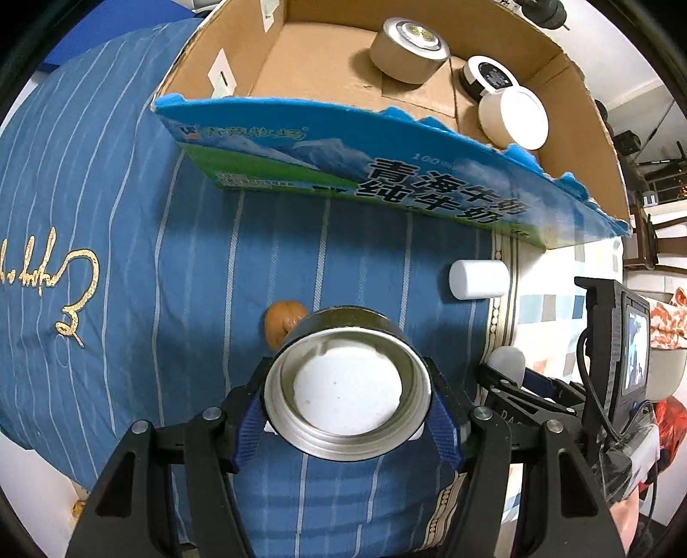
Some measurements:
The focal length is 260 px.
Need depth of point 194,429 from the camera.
0.063 m
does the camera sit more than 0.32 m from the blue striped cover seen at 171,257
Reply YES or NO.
NO
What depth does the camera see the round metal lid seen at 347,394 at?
0.093 m
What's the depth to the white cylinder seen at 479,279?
0.185 m
